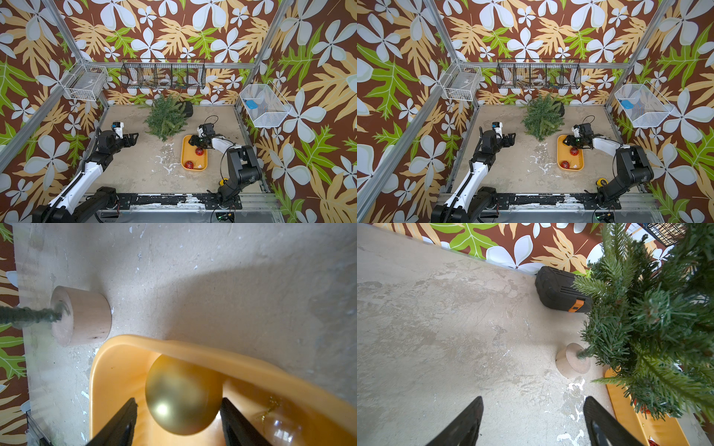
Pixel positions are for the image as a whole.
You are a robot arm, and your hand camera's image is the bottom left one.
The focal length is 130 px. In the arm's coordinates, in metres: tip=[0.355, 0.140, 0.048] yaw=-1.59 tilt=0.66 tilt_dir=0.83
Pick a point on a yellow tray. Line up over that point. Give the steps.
Yellow tray: at (116, 367)
Going straight down, the gripper lands at: (178, 405)
Gap right in the picture ≈ -0.055 m
Gap up in the picture ≈ 0.022 m
Picture right, in the arm's axes = (cos(yaw), sin(yaw)) = (cos(-1.59), sin(-1.59)) = (-0.019, -1.000)
Picture up, in the arm's axes = (-sin(yaw), cos(yaw)) = (1.000, -0.019)
Move = gap right × picture right + gap up × picture up = -0.055 × (-0.019, -1.000) + 0.022 × (1.000, -0.019) = (0.023, 0.055) m
Target = tip + move = (0.355, 0.140) + (0.023, 0.055) = (0.378, 0.195) m
Distance to move = √(0.023² + 0.055²) = 0.060 m
Lined up before the move (within 0.02 m)? 0.060 ≥ 0.02, so no
